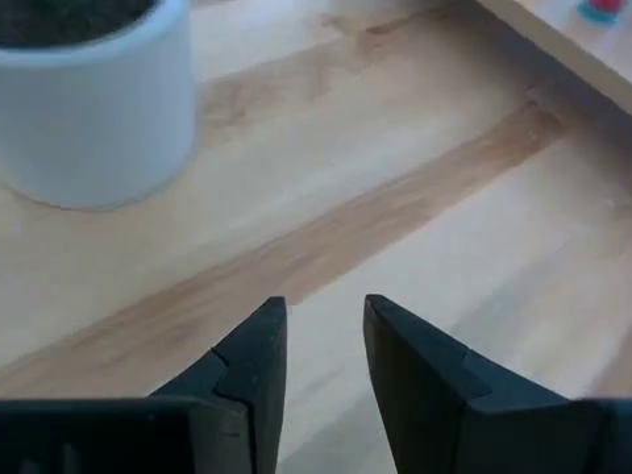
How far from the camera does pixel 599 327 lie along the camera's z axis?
0.191 meters

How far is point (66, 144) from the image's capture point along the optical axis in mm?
136

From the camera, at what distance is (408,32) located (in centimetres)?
27.8

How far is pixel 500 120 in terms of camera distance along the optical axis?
25.0 centimetres

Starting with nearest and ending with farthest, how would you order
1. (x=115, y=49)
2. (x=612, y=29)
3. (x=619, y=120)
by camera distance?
1. (x=115, y=49)
2. (x=612, y=29)
3. (x=619, y=120)

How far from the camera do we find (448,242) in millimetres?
198

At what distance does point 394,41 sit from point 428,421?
0.828ft

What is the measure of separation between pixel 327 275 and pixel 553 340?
98 mm

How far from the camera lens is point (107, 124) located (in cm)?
13.8

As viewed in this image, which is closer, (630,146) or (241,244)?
(241,244)

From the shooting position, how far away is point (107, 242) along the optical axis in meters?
0.166

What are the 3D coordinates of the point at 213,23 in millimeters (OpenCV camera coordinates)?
(-61, -127, 248)

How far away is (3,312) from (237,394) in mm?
133

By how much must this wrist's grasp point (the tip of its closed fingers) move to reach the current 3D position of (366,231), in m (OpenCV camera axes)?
(0.020, -0.023, 0.083)

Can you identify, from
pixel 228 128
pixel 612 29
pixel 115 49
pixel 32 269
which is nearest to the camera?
pixel 115 49

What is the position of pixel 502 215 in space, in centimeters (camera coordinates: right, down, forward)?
(9.0, -1.0, 21.3)

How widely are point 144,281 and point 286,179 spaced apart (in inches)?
3.09

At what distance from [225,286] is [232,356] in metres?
0.098

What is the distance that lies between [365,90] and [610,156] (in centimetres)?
14.3

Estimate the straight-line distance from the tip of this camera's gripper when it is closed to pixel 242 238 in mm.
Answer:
79

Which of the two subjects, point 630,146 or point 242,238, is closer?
point 242,238

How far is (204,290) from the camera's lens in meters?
0.164

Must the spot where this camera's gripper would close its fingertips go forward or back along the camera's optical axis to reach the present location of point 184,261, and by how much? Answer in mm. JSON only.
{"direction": "forward", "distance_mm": 59}

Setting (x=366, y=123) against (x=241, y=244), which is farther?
(x=366, y=123)

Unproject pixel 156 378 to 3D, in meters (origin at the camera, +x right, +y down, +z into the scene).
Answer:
(-0.056, 0.049, 0.144)

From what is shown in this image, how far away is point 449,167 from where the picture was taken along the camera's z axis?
223 millimetres

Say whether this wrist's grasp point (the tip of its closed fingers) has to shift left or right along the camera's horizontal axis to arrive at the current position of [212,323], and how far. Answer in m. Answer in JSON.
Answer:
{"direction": "left", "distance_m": 0.041}
